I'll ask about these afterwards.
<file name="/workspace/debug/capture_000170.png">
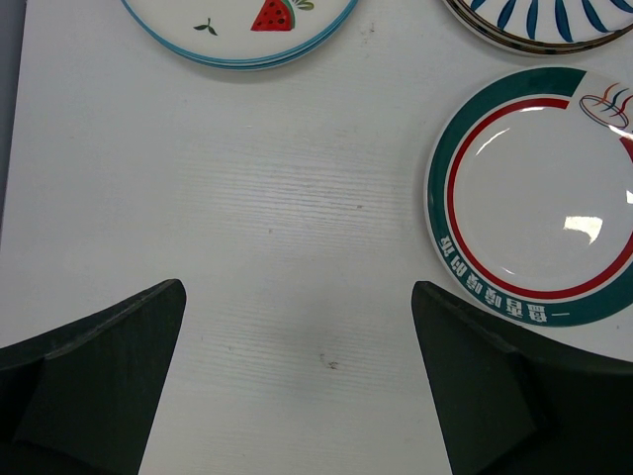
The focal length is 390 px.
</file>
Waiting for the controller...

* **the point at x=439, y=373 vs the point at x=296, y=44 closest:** the point at x=439, y=373
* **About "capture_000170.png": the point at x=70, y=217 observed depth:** 12.3 in
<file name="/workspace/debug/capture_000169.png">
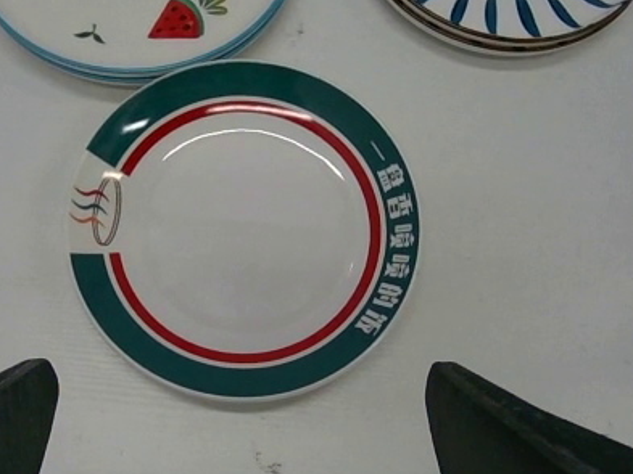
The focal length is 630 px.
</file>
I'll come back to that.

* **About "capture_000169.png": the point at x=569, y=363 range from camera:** 14.6 in
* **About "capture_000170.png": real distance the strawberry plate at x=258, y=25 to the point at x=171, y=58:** 3.0 in
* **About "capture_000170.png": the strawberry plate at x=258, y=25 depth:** 11.6 in
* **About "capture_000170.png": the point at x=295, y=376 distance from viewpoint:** 12.2 in
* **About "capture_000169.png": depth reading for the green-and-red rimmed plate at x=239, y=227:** 14.7 in
